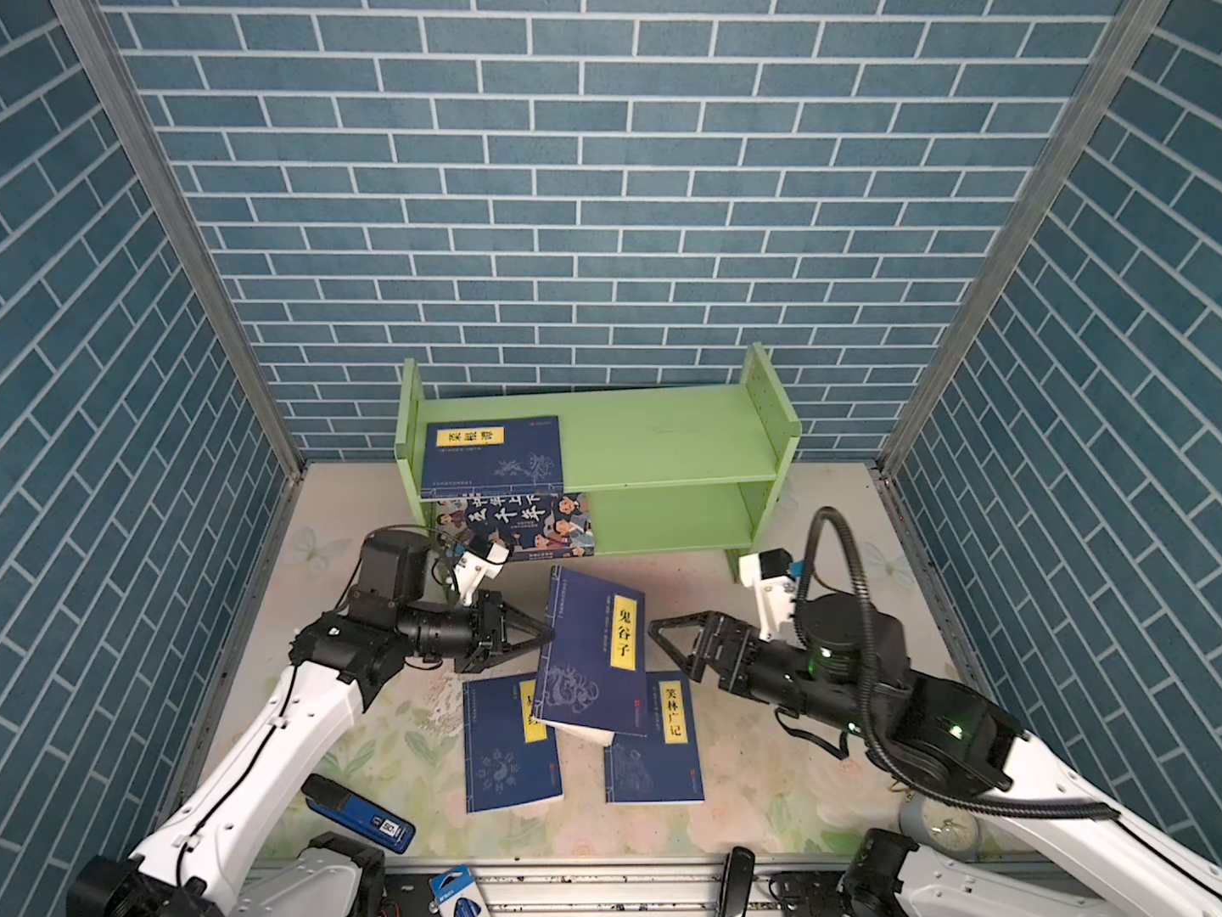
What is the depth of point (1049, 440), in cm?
86.8
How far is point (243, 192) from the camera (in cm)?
89.2
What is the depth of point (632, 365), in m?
1.122
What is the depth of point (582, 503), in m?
0.999
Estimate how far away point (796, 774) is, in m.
0.863
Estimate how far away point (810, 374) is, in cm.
112.5
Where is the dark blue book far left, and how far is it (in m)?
(479, 695), 0.928 m
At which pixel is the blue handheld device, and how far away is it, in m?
(338, 801), 0.793 m
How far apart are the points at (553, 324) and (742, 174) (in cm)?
35.9
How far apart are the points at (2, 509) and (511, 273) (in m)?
0.698
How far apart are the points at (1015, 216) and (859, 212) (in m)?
0.221
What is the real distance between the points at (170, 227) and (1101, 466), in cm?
129.3
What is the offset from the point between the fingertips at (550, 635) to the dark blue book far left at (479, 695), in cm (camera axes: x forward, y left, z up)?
21.1, 11.1, -12.9
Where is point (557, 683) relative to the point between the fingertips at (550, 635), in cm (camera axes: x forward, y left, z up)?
-2.2, -0.8, -5.0
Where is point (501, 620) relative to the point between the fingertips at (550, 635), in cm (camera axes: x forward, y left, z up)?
-4.0, 5.1, 2.4
